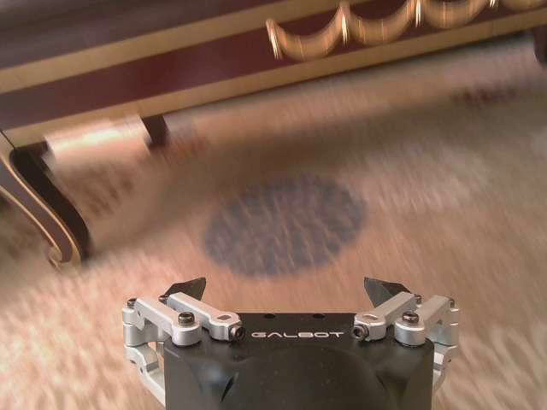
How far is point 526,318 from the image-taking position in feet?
1.483

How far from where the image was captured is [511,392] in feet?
1.253

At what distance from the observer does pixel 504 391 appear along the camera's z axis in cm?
38.3

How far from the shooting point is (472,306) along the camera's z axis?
0.483 metres

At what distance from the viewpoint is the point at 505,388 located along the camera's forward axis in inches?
15.21

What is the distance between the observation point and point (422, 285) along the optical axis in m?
0.522

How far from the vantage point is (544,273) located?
50.1cm
